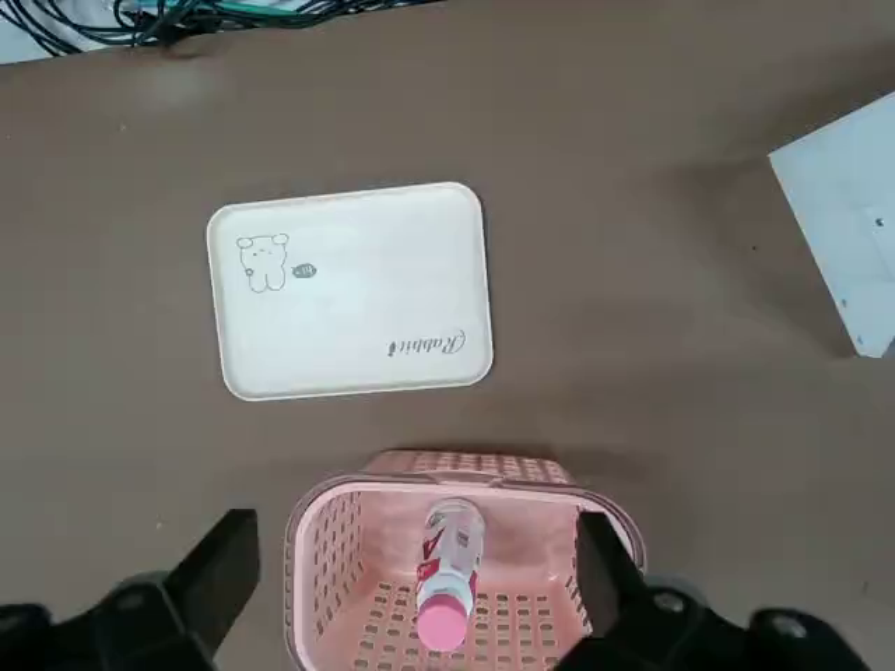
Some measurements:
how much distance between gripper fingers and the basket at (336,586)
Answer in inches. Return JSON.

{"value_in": 17.5}

